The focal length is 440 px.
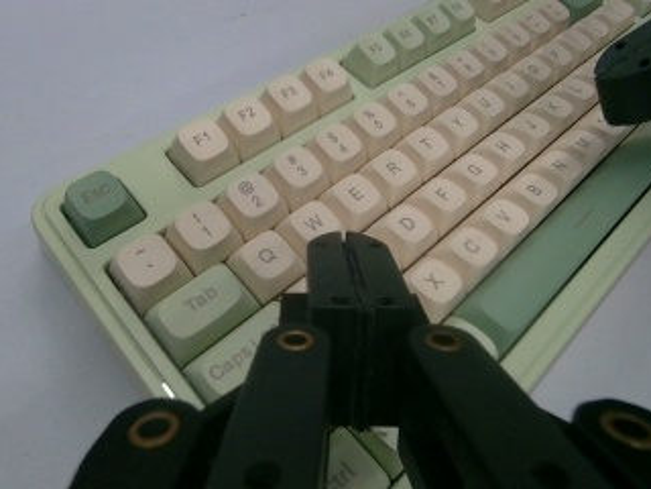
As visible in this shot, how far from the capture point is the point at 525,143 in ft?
0.569

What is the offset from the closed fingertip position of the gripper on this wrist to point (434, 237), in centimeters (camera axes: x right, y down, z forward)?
(3.3, -1.0, 3.2)

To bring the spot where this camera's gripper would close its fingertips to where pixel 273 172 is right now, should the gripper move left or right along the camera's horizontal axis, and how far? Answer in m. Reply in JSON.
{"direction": "left", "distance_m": 0.019}

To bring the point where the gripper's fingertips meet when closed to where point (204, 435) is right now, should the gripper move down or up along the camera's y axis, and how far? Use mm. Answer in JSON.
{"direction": "down", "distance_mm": 18}

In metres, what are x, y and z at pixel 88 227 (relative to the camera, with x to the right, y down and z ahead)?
(-0.069, -0.005, 0.124)

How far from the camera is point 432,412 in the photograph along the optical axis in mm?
61

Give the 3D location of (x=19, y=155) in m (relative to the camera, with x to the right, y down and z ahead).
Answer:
(-0.131, -0.038, 0.179)

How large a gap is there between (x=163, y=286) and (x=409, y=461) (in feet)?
0.259

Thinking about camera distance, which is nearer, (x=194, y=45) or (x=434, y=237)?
(x=434, y=237)

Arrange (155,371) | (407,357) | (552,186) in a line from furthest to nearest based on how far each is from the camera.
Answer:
1. (552,186)
2. (155,371)
3. (407,357)

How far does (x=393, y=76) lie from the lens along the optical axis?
0.189 metres

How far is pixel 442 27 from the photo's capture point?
0.656 ft

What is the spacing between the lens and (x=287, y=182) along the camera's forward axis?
14.2cm

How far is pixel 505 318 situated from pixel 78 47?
239mm

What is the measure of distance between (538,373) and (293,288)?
0.245 ft

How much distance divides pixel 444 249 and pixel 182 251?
0.266ft

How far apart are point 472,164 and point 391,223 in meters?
0.043

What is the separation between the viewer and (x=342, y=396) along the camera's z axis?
0.250ft

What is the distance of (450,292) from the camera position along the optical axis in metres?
0.132

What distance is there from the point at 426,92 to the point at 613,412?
145 mm

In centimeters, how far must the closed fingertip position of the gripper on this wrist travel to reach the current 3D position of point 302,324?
4.1

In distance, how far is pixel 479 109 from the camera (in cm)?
17.9

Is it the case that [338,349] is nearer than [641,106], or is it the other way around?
[338,349]

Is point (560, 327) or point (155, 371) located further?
point (560, 327)

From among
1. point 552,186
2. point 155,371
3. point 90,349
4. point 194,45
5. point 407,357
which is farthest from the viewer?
point 194,45

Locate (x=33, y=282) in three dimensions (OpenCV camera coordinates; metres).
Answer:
(-0.103, 0.013, 0.149)

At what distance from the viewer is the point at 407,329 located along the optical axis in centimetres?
7.6
